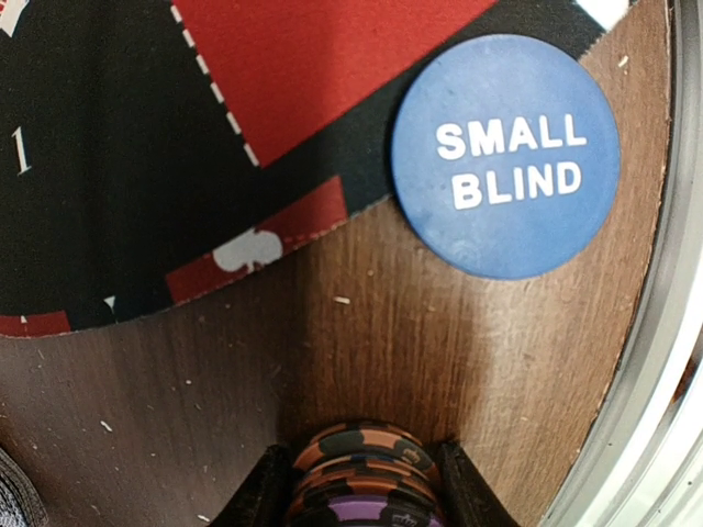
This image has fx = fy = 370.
Along the camera's viewing axis, the point at <197, 405> is 3.6 in out.
Along the camera's viewing axis, the point at <363, 448> is 3.2 in out.
Along the camera's viewing axis, the point at <49, 208> is 2.9 in out.
Along the camera's viewing axis, the point at <98, 461> is 4.2 in out.
Along the camera's viewing axis, the point at <291, 335> is 3.2 in out.
Along the camera's viewing axis, the point at <281, 423> is 3.6 in out.
